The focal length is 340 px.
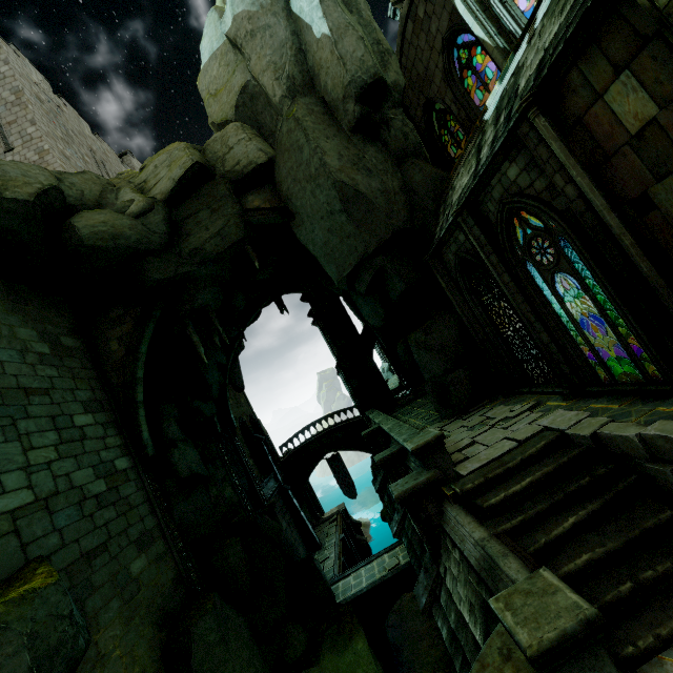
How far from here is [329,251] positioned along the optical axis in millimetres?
13781

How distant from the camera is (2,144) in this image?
1602 centimetres

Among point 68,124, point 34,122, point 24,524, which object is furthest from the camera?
point 68,124

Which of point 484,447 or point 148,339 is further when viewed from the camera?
point 148,339

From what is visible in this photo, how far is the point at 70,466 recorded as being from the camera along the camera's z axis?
9703mm

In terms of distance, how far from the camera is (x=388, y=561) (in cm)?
1964

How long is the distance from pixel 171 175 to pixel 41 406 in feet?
30.0

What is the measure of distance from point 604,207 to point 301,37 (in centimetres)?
1320

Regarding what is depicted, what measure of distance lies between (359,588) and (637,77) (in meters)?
22.5

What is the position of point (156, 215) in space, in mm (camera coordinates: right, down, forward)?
(-7043, -4743, 13141)

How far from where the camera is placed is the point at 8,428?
8539 millimetres

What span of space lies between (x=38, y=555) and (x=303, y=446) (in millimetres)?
24753

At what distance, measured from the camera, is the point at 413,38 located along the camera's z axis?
1364 centimetres

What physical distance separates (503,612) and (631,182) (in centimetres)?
632

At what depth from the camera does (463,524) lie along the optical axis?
6.45 m

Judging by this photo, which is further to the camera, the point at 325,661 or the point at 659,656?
the point at 325,661

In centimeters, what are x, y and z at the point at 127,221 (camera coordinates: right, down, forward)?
(-775, -427, 1249)

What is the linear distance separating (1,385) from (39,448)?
76.3 inches

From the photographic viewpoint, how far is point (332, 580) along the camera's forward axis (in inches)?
812

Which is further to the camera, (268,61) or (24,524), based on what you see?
(268,61)

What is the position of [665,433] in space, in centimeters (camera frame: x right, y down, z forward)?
(492, 146, 504)

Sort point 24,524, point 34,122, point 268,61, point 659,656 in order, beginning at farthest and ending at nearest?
point 34,122
point 268,61
point 24,524
point 659,656

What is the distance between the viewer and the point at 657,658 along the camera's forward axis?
12.9ft
